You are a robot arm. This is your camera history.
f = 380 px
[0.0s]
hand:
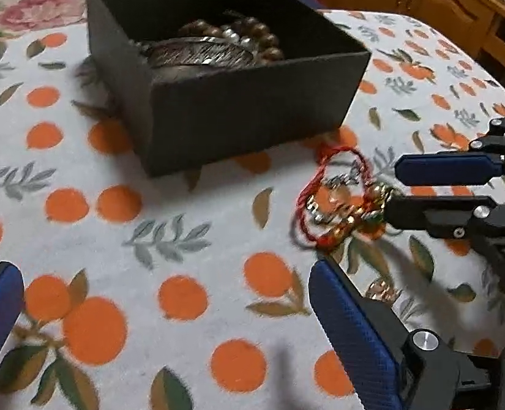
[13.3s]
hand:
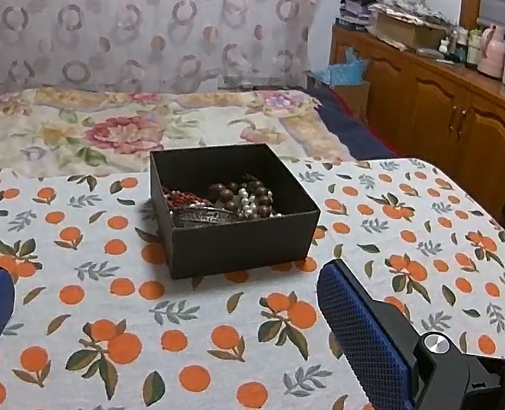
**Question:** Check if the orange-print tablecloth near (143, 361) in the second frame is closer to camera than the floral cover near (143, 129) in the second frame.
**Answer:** yes

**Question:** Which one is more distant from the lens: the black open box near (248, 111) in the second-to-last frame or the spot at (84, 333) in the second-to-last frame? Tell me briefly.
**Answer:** Looks like the black open box near (248, 111) in the second-to-last frame.

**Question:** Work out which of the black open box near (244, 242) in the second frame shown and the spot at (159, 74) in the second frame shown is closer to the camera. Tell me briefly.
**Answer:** Looks like the black open box near (244, 242) in the second frame shown.

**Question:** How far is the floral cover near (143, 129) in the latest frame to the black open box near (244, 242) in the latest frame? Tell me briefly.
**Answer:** Just about 38.5 inches.

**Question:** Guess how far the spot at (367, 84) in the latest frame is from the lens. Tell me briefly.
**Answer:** Around 76.7 inches.

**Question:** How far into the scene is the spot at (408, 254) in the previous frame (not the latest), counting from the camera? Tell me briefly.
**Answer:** 7.2 inches, roughly.

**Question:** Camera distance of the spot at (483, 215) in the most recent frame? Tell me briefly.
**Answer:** The camera is 17.6 inches from the spot at (483, 215) in the most recent frame.

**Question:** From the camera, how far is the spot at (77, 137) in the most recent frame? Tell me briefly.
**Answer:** Roughly 42.7 inches from the viewpoint.

